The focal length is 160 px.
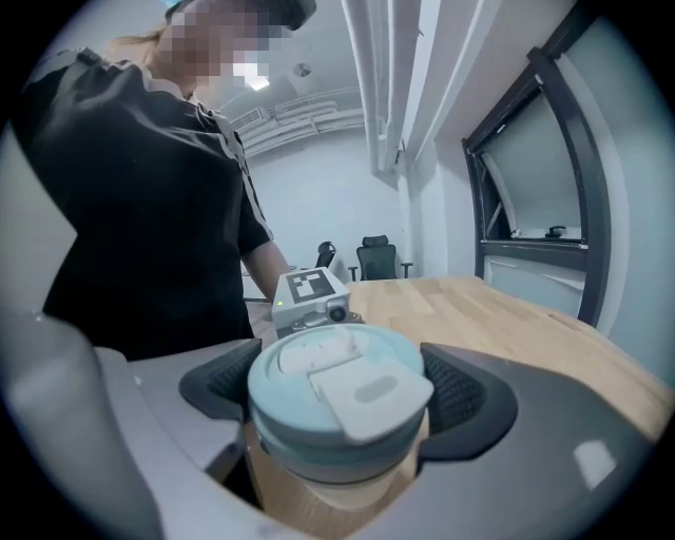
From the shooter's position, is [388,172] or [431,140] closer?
[431,140]

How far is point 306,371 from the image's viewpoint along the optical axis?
0.063m

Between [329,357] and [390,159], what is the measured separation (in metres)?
2.194

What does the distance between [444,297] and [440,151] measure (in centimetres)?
120.7

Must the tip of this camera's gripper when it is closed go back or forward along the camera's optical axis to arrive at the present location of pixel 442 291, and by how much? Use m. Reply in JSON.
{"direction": "forward", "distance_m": 0.527}

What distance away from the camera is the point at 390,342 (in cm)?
9.8

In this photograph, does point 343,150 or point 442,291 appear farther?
point 343,150

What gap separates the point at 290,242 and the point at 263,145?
5.791 feet

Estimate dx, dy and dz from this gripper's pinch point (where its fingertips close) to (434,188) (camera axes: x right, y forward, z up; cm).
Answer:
(84.4, 112.6, 76.5)

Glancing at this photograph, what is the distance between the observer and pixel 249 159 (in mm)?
2486

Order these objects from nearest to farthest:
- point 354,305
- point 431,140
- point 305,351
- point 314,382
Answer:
1. point 314,382
2. point 305,351
3. point 354,305
4. point 431,140

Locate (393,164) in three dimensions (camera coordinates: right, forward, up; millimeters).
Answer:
(675, 1772, 1317)

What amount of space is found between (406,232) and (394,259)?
1.762 ft

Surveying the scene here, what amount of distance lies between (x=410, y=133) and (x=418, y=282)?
1.459m

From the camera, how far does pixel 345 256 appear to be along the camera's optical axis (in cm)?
239.3

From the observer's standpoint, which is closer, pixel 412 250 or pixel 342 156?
pixel 412 250

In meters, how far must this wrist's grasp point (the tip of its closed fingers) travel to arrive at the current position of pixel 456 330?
0.399

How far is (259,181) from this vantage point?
2.511m

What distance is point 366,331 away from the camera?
0.098 meters

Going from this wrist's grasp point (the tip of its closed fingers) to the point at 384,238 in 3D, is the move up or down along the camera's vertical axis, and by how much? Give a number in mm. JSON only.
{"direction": "up", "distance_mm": 434}

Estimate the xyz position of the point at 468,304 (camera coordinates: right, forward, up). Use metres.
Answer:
(0.452, 0.469, -0.131)

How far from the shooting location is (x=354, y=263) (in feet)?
7.793

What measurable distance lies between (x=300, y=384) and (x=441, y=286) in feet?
2.728

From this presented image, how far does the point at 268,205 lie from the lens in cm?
253.8

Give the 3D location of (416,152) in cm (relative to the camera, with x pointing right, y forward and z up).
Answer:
(86.6, 150.6, 132.6)

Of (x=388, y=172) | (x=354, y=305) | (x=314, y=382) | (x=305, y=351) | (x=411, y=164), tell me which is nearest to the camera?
(x=314, y=382)

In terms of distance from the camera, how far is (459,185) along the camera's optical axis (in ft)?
3.321
